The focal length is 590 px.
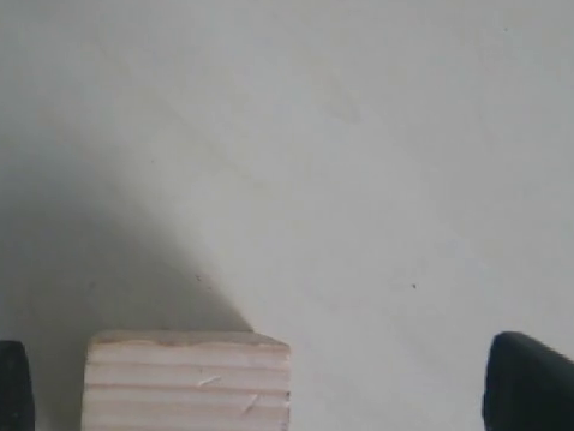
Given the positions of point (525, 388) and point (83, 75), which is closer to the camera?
point (525, 388)

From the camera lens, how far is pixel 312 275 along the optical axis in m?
0.20

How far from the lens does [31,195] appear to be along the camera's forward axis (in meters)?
0.19

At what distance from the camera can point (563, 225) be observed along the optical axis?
0.23 meters

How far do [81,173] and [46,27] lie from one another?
5.2 centimetres

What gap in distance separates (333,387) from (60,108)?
131 mm

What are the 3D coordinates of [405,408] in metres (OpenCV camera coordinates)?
(0.040, 0.066, 0.205)

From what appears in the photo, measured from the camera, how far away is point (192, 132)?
0.20 metres

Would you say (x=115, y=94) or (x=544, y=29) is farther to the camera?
(x=544, y=29)

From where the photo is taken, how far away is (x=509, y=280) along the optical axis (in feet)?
0.73

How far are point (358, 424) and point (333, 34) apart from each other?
5.48 inches

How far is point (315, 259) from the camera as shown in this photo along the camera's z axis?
0.21 meters

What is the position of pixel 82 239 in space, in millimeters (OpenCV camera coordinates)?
(-67, 8, 190)

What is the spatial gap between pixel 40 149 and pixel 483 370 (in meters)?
0.17

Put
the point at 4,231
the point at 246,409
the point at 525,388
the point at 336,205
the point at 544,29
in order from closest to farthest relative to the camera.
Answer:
the point at 525,388 < the point at 246,409 < the point at 4,231 < the point at 336,205 < the point at 544,29

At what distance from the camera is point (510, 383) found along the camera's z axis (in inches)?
4.28

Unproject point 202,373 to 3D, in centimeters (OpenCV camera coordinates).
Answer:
(-2.1, 3.9, 14.4)

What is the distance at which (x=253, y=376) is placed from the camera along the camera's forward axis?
14.7 cm

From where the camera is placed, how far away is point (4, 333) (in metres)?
0.18

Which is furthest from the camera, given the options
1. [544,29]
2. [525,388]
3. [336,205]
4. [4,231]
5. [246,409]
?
[544,29]

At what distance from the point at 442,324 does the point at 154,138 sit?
120mm

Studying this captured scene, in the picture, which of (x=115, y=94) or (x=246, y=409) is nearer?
(x=246, y=409)

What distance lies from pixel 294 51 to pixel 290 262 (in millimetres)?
77
